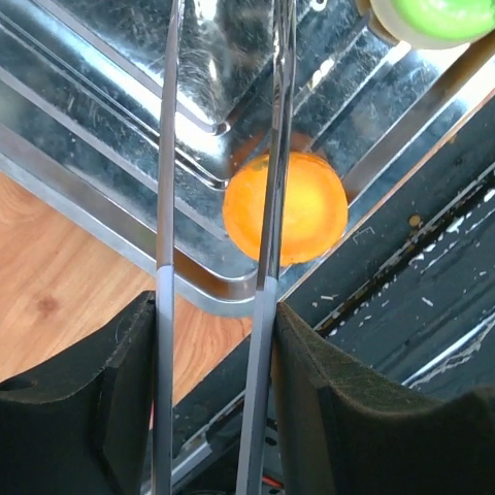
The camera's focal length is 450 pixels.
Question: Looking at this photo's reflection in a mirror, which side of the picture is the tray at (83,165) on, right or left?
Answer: Right.

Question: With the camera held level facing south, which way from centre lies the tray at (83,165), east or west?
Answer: East.

